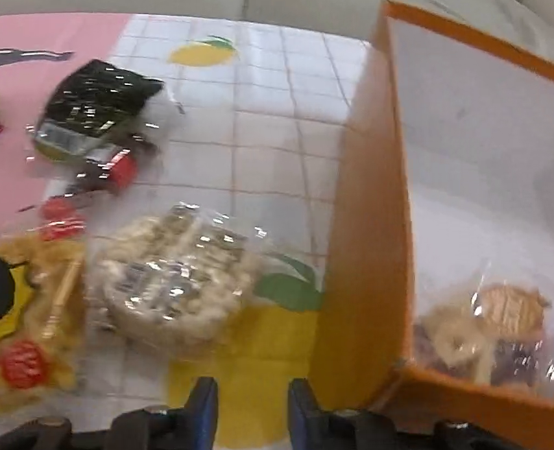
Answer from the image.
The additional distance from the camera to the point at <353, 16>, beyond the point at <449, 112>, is 0.237 m.
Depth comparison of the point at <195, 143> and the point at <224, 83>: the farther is the point at <224, 83>.
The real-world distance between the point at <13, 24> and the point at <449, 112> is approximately 0.464 m.
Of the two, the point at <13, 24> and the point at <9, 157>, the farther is the point at <13, 24>.
